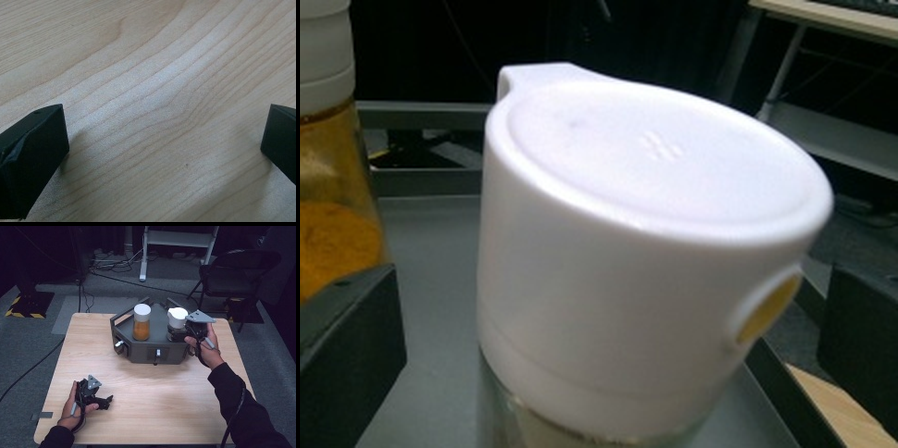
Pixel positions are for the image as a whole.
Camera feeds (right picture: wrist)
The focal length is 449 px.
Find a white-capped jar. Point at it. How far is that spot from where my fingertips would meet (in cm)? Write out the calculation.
Where the fingertips would meet: at (603, 272), depth ≈ 11.2 cm
White-capped jar: at (638, 278), depth ≈ 6.6 cm
Ahead = object depth - fingertip depth = 6.6 - 11.2 = -4.6 cm
Right of the fingertips ≈ 0.1 cm
Down from the fingertips ≈ -0.2 cm
Straight-line distance = √(ahead² + right² + down²) = √((-4.6)² + 0.1² + (-0.2)²) = 4.6 cm
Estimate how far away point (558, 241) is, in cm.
6.7
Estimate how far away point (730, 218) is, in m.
0.064
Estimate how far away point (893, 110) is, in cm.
164.5
